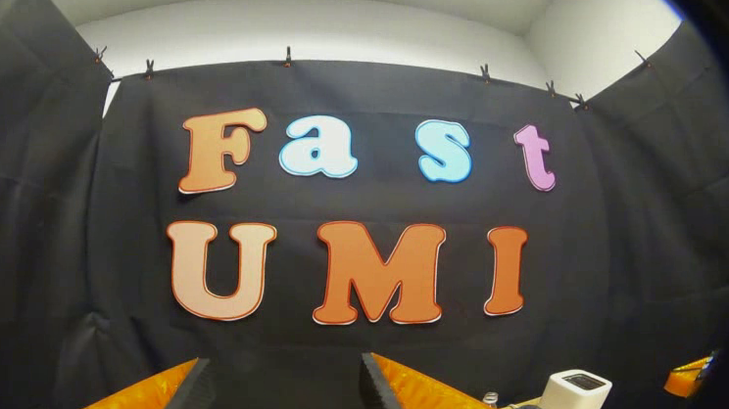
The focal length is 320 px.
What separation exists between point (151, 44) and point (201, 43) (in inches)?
17.44

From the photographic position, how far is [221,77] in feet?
3.017

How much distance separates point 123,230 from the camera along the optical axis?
2.270ft

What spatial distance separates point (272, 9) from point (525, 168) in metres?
2.241

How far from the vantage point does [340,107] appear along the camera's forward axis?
920mm

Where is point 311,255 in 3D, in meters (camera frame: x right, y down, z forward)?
(-0.131, 0.147, 0.766)

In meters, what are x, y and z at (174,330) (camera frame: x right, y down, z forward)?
(-0.498, 0.399, 0.675)

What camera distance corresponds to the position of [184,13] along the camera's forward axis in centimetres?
180.7

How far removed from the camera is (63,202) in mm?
526

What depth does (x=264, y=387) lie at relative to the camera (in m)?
0.670

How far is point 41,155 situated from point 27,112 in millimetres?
143

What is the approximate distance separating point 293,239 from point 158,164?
1.648 ft

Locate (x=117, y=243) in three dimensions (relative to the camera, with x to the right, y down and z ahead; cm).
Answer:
(-67.9, 12.0, 66.5)

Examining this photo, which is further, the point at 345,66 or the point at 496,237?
the point at 345,66

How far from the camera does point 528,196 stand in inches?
34.37

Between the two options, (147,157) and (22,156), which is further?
(147,157)

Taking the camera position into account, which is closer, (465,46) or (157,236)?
(157,236)

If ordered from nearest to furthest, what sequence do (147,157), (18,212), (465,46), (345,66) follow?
(18,212), (147,157), (345,66), (465,46)

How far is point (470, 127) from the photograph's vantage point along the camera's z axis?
0.928 meters

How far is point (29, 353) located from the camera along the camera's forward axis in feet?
0.946

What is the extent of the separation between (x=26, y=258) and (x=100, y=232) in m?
0.271

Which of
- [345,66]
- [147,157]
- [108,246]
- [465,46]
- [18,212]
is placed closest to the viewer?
[18,212]

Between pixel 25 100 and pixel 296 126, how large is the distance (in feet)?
2.563
